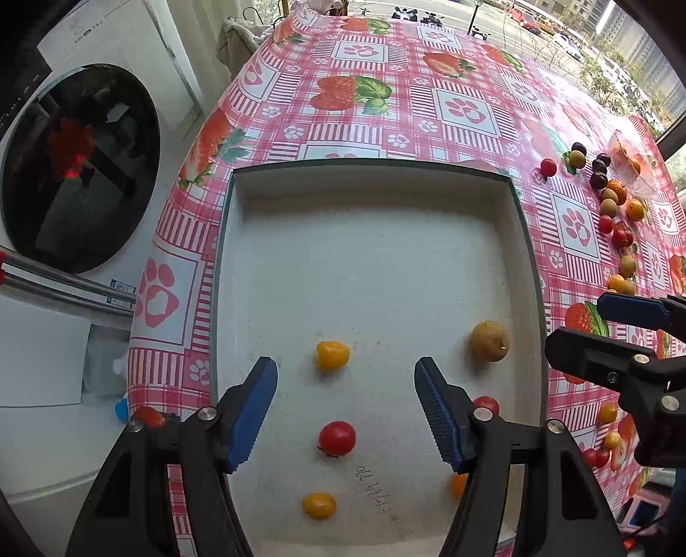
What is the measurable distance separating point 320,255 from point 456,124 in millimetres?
202

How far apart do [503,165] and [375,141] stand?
0.130 m

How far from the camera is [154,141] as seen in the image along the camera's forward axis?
1.653ft

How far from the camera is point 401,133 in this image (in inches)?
8.39

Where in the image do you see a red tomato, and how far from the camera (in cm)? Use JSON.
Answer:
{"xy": [337, 437], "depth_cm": 13.7}

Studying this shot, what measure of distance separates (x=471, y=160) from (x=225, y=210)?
0.710 ft

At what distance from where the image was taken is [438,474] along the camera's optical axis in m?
0.147

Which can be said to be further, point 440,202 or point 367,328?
point 440,202

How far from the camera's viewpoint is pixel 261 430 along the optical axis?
0.154 meters

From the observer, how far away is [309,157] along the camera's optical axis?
20.6cm

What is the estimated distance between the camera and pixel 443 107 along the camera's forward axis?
0.223 m

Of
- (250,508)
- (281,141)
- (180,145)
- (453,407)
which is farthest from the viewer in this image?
(180,145)

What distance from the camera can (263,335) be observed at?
168 millimetres

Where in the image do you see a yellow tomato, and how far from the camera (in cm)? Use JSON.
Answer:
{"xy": [332, 354], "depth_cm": 15.1}

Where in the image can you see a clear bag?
(630,167)

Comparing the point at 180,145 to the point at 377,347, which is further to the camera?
the point at 180,145

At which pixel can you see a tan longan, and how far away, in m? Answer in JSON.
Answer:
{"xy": [490, 341], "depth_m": 0.146}

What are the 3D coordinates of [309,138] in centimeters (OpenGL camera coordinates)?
(-3.3, 14.0, -21.1)

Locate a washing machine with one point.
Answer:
(73, 167)

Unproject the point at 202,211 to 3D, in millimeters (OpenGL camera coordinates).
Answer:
(-111, 63, -177)

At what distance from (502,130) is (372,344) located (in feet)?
0.895

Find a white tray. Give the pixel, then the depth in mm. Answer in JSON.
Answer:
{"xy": [525, 240], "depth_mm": 157}

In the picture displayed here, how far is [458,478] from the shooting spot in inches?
5.48
